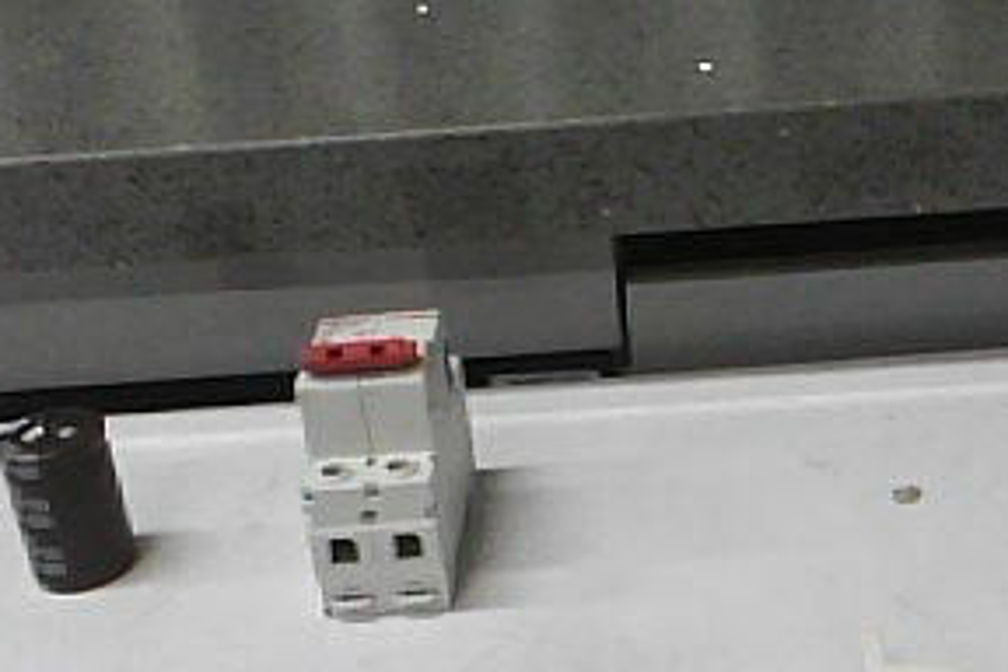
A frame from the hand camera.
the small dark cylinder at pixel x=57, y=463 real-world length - 5.2 centimetres
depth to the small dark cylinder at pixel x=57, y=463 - 48.1 centimetres
